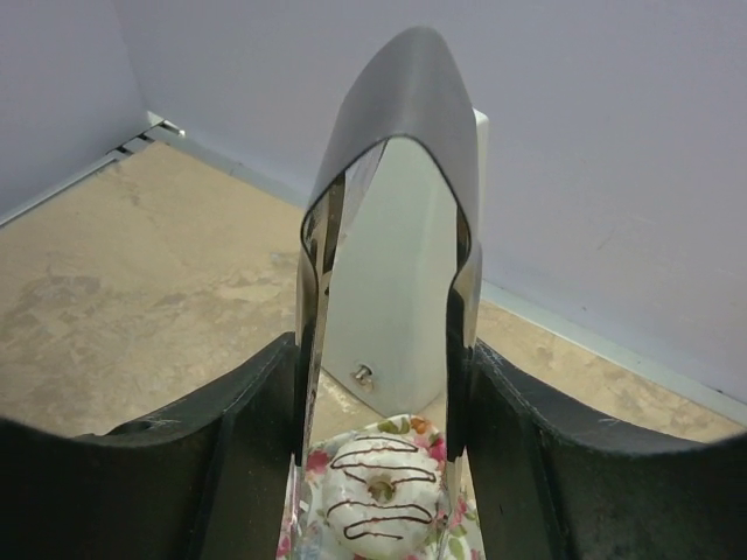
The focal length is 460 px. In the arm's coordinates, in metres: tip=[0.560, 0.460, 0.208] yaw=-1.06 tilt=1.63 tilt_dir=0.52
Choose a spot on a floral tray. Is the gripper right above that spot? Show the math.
Floral tray: pixel (470, 543)
Going straight down, the gripper lands at: (357, 496)
Error right in the image ≈ 0.069 m
Error up in the image ≈ -0.014 m
Image right, in the arm's axes = (cos(yaw), sin(yaw)) = (cos(-1.06), sin(-1.06)) = (0.489, -0.872)
Image up, in the arm's axes = (-sin(yaw), cos(yaw)) = (0.872, 0.489)
Move = error right · image right + error up · image up = 0.069 · (0.489, -0.872) + (-0.014) · (0.872, 0.489) = (0.022, -0.067) m
Target = tip + move = (0.560, 0.460) + (0.022, -0.067) = (0.582, 0.393) m
Distance to move = √(0.022² + (-0.067)²) = 0.071 m
Lined up (within 0.02 m)? 0.071 ≥ 0.02, so no
